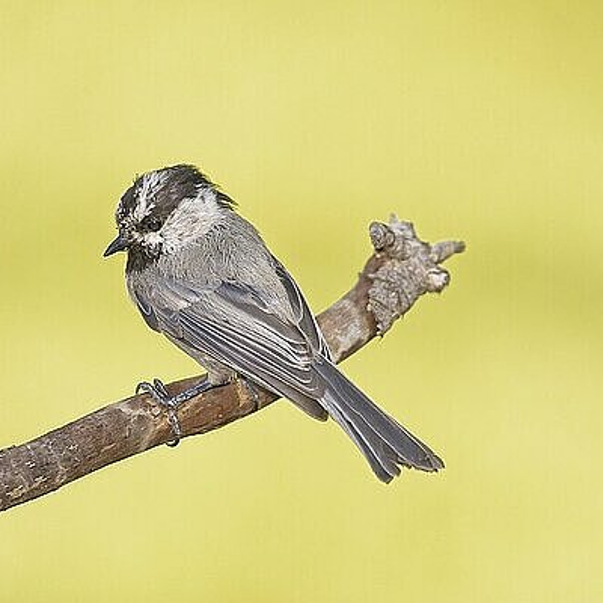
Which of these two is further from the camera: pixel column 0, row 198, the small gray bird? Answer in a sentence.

The farther one is pixel column 0, row 198.

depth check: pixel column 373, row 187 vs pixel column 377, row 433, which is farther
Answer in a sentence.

The farther one is pixel column 373, row 187.

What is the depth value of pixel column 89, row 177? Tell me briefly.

28.5 inches, roughly.

